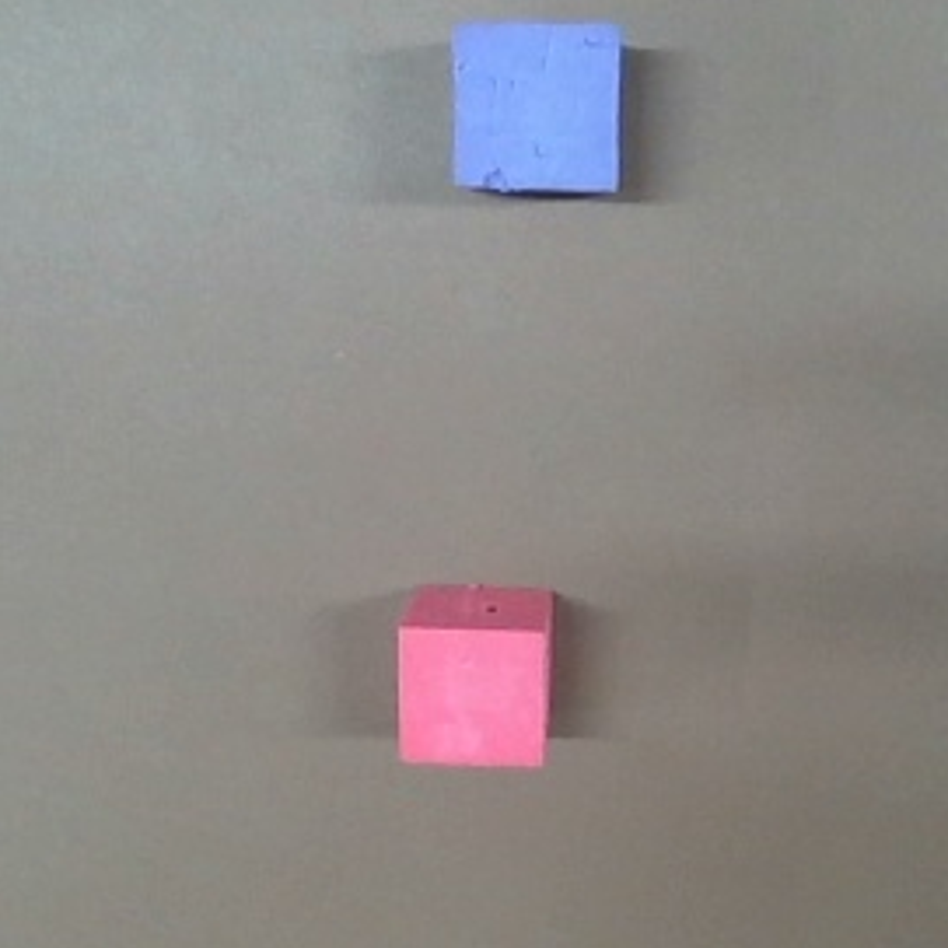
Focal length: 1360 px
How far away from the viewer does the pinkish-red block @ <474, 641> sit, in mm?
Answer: 548
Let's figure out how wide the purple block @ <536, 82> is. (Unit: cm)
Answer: 5.9
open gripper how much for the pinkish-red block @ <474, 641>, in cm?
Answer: 6.0
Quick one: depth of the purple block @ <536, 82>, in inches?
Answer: 19.5
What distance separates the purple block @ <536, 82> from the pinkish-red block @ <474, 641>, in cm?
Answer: 21.6
